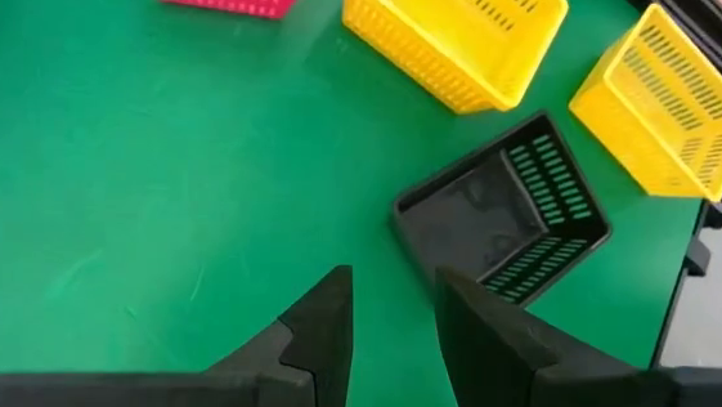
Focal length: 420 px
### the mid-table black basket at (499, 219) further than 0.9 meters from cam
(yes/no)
no

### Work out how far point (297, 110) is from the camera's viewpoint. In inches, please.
12.5 inches

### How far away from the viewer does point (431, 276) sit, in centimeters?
29.6 centimeters

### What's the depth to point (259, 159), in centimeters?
30.3 centimeters

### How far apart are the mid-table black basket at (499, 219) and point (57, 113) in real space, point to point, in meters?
0.338 meters

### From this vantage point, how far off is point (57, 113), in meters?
0.265 meters

